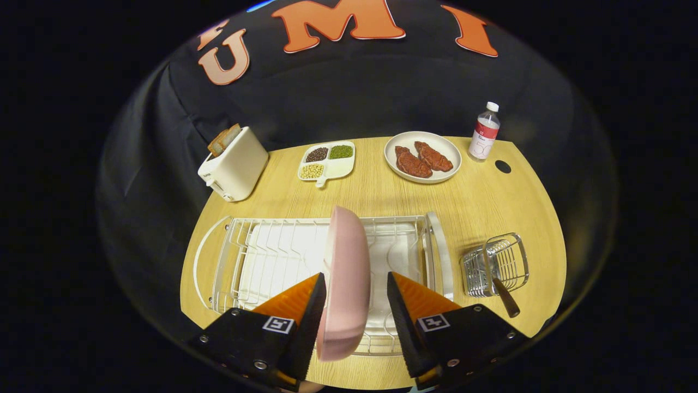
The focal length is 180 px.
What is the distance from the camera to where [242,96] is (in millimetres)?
427

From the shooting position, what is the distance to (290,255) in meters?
0.310

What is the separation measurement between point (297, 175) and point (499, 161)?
1.873 ft

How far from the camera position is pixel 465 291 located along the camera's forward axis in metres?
0.221

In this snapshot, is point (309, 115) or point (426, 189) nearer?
point (426, 189)

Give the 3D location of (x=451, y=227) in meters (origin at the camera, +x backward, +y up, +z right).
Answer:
(-0.299, -0.051, 0.183)

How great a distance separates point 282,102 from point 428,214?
579 mm

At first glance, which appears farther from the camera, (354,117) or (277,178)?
(354,117)

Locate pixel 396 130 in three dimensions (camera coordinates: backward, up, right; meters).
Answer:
(-0.538, 0.280, 0.138)

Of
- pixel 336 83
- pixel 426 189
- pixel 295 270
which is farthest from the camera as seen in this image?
pixel 336 83

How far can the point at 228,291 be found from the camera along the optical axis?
276 millimetres

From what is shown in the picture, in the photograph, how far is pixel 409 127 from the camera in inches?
20.40

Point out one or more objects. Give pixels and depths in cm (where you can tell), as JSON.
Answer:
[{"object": "pink plate", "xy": [349, 257]}, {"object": "bottle", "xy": [485, 132], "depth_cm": 30.2}, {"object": "small wire basket", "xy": [496, 264]}, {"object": "white wire dish rack", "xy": [240, 245]}, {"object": "wooden table", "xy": [381, 196], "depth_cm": 36.8}, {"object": "white toaster", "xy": [235, 163], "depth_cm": 36.5}]

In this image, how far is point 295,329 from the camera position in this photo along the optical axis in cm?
6.3

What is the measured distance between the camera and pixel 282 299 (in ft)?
0.307

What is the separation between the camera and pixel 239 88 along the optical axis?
39.1 cm

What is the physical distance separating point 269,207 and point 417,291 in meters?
0.396

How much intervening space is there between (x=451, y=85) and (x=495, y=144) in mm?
254
